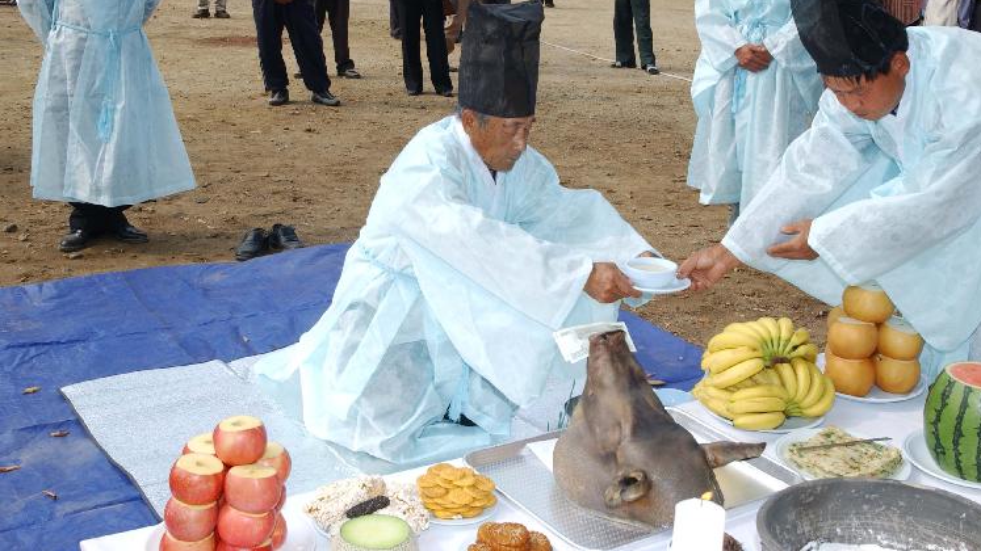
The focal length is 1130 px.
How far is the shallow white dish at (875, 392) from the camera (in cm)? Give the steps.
Opposite edges: (816, 363), (926, 388)
Physical size across the line of sight ≈ 29.5 cm
Size in pixels = √((926 − 816)² + (388 − 363)²) = 113 px
Distance = focal length × physical size ÷ size in pixels = 1130 × 29.5 ÷ 113 = 295.0 cm
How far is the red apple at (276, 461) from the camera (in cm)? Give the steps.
Opposite edges: (264, 451), (291, 470)
Physical size across the line of sight ≈ 6.2 cm
Size in pixels = √((291 − 264)² + (470 − 451)²) = 33 px
Distance = focal length × physical size ÷ size in pixels = 1130 × 6.2 ÷ 33 = 212.3 cm
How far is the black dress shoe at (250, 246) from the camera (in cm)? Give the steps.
Opposite edges: (236, 247), (270, 247)
Physical size across the line of sight ≈ 18.3 cm
Size in pixels = 270 − 236 = 34 px
Distance = focal length × physical size ÷ size in pixels = 1130 × 18.3 ÷ 34 = 608.2 cm
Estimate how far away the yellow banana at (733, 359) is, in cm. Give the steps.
Opposite edges: (702, 369), (752, 349)
Physical size across the line of sight ≈ 13.6 cm
Size in pixels = √((752 − 702)² + (369 − 349)²) = 54 px
Distance = focal length × physical size ÷ size in pixels = 1130 × 13.6 ÷ 54 = 284.6 cm
